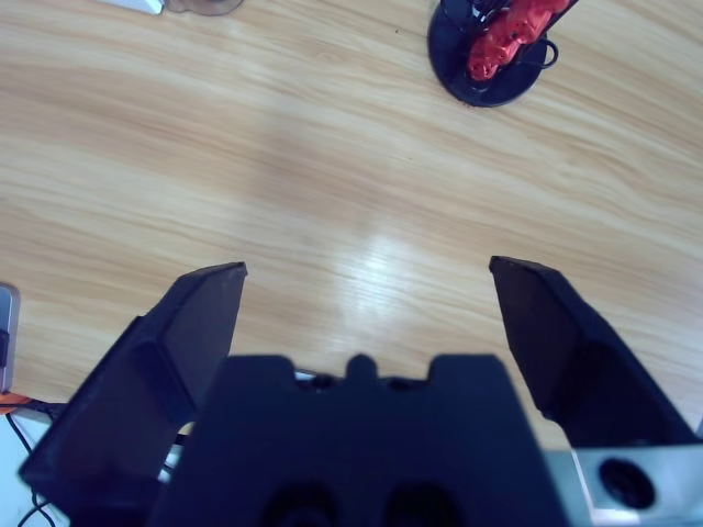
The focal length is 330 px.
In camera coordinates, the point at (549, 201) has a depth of 32.6 cm.
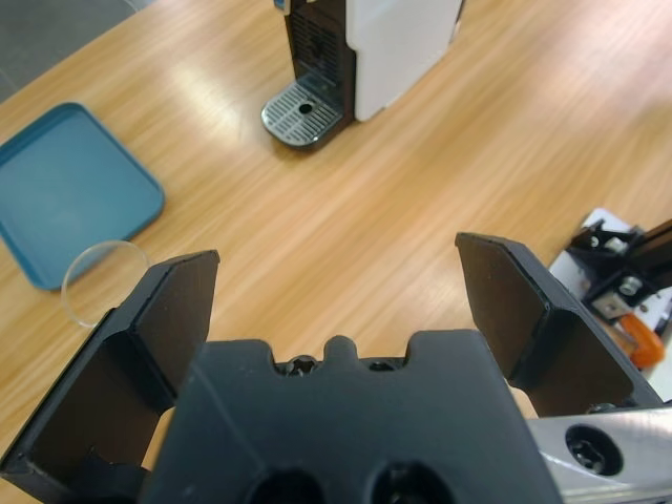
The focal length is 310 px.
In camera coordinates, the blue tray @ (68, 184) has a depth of 37.2 cm.
